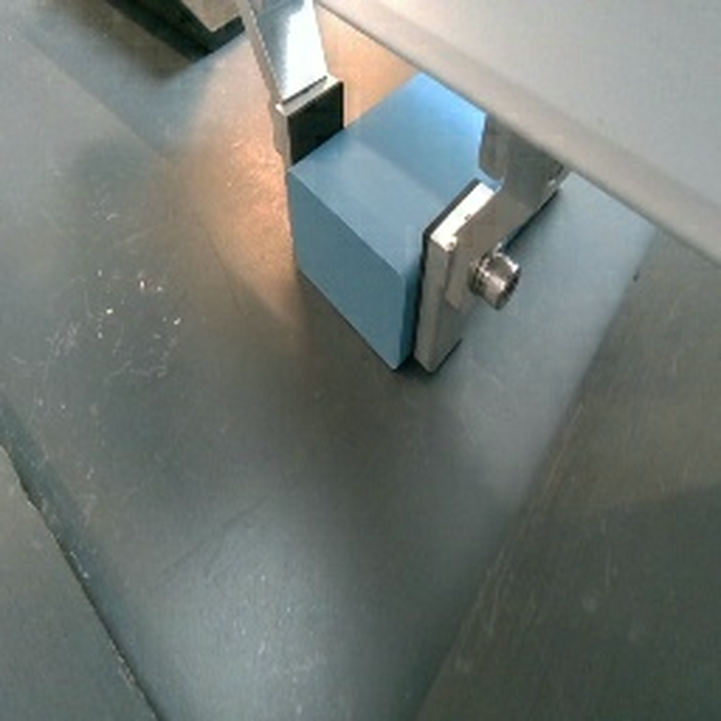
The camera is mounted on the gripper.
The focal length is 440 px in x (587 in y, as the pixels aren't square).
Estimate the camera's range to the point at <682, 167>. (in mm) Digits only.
58

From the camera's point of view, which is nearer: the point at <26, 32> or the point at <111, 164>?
point at <111, 164>

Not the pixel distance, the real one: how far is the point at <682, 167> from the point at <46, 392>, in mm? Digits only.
160

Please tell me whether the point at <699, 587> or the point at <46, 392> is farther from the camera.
point at <46, 392>

